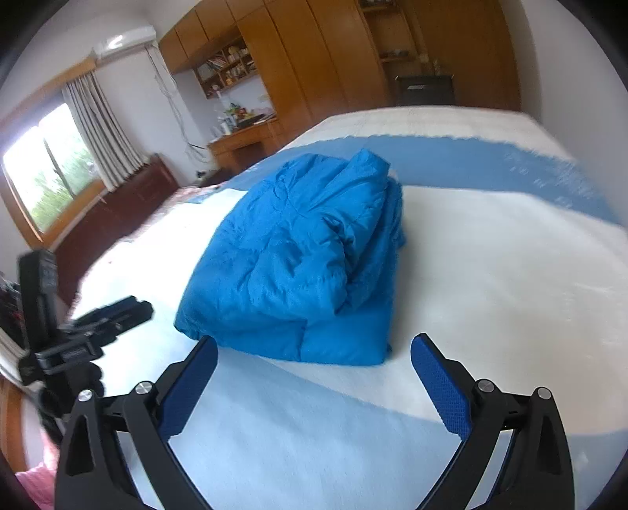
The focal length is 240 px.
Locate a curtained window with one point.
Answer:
(51, 169)

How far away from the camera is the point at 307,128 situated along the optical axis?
188.3 cm

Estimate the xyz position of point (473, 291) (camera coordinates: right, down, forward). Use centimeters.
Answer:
(15.9, 2.6, 20.0)

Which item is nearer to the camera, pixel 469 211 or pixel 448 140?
pixel 469 211

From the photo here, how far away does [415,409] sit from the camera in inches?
5.65

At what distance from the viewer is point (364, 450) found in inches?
5.27

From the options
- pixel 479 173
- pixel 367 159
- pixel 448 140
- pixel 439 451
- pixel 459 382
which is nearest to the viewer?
pixel 459 382

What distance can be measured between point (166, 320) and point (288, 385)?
23.3 cm

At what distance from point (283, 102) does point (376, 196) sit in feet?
6.882

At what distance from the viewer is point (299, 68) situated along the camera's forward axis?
146.7cm

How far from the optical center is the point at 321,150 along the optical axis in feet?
2.068

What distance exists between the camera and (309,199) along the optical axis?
214 mm

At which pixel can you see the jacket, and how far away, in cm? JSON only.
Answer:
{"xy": [302, 267], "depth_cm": 14.8}

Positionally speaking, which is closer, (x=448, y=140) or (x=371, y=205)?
(x=371, y=205)

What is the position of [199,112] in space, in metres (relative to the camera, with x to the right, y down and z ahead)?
(-1.309, -1.756, 2.155)

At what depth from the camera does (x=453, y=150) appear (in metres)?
0.431

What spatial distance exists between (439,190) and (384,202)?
0.191m

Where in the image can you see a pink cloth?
[39, 483]

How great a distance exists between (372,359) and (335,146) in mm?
617

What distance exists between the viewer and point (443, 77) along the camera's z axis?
3.418 feet
